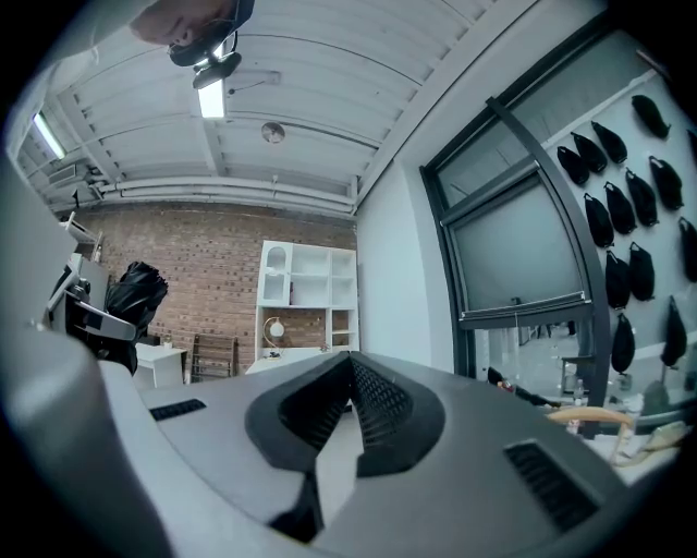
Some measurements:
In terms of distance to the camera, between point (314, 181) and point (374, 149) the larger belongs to point (314, 181).
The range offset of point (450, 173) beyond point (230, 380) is 4ft.
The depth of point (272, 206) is 6ft.
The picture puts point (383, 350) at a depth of 5ft.
